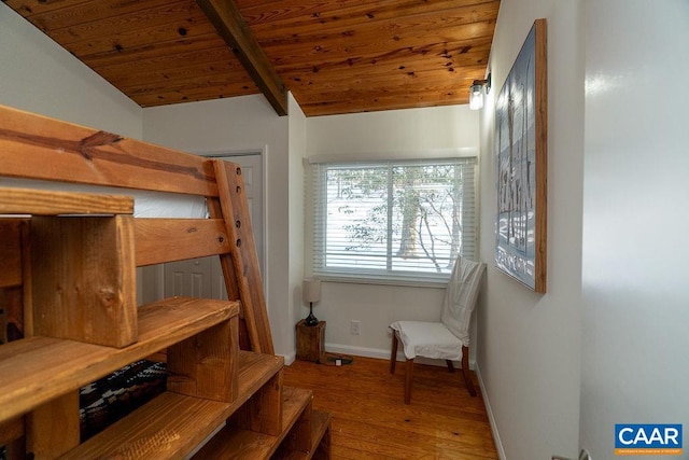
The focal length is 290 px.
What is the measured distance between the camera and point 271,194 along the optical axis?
2654 millimetres

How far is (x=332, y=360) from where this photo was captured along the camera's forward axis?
270 centimetres

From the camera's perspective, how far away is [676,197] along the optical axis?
1.25 ft

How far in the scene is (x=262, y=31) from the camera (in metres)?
2.12

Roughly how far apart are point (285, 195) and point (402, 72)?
4.62 ft

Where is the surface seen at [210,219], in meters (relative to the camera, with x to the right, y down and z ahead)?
(-0.37, -0.03, 0.80)

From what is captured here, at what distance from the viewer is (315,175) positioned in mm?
2879

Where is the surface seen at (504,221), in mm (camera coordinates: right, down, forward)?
(830, -45, 1501)

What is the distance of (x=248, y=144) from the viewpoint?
8.89 ft

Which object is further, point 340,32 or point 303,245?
point 303,245

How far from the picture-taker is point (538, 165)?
99 centimetres

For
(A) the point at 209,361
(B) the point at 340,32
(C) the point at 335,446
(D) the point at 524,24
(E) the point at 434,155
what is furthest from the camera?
(E) the point at 434,155

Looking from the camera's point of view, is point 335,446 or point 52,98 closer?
point 335,446

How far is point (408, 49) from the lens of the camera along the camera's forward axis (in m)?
2.12

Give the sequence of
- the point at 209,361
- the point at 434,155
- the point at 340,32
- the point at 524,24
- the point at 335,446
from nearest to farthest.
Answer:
the point at 209,361, the point at 524,24, the point at 335,446, the point at 340,32, the point at 434,155

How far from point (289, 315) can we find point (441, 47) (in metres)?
2.49

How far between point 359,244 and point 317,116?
4.37 ft

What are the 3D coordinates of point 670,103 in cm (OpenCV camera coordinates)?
(44, -17, 39)

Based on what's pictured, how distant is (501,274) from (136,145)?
1776mm

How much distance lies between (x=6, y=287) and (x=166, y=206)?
30 centimetres

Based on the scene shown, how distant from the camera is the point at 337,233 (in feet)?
9.39

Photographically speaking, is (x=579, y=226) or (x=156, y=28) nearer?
(x=579, y=226)

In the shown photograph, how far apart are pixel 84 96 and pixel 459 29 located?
3.12 m
